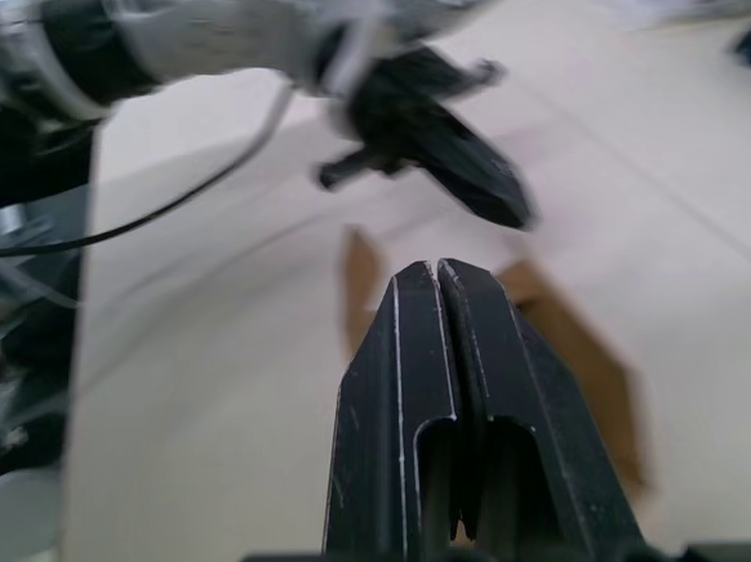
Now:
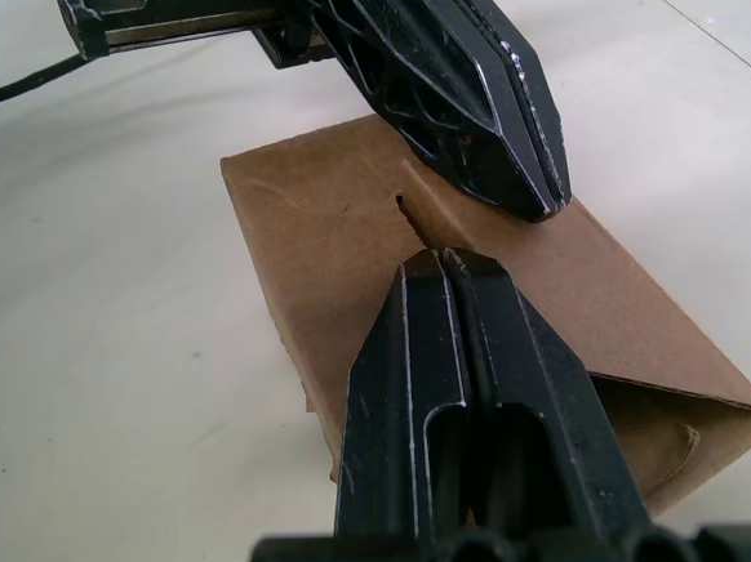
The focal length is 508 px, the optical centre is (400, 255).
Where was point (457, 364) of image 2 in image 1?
on the gripper
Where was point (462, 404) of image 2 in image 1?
on the gripper
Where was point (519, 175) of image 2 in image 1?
on the gripper
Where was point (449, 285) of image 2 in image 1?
on the gripper
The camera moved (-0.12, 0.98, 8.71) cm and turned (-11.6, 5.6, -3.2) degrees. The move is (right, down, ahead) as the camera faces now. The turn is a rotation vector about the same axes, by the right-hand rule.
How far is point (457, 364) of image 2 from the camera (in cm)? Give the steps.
Same point in image 1: it moves with the camera, so can't triangulate
Depth ≈ 6.3 cm
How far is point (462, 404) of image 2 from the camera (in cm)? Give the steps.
Same point in image 1: it moves with the camera, so can't triangulate
Depth ≈ 5.9 cm
